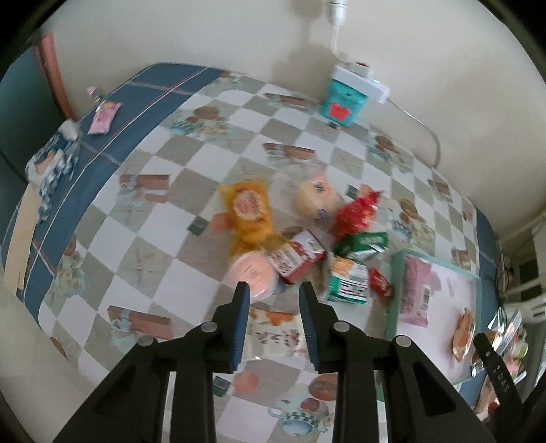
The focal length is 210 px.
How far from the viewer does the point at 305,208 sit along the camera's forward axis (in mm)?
271

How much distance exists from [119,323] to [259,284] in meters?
0.188

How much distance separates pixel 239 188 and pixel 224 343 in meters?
0.207

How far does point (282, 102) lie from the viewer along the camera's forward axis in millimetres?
392

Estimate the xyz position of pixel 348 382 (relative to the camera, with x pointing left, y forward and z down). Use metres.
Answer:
(-0.024, 0.051, 0.047)

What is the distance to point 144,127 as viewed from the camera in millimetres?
307

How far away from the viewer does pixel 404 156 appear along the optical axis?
1.326 ft

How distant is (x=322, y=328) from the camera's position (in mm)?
82

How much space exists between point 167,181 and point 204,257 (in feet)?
0.432

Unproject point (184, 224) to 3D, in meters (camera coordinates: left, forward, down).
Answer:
(0.115, 0.258, -0.013)

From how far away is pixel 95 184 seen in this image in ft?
0.820

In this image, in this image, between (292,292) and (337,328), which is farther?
(292,292)

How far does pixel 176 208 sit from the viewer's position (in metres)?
0.263

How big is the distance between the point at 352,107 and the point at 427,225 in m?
0.283

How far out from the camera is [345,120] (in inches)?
15.09

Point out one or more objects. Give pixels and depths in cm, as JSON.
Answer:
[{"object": "red packet", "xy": [357, 212], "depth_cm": 23.6}, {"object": "teal box", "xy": [343, 102], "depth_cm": 34.1}, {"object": "yellow-orange packet", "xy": [248, 211], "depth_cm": 22.9}]

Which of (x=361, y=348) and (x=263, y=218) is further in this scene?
(x=263, y=218)
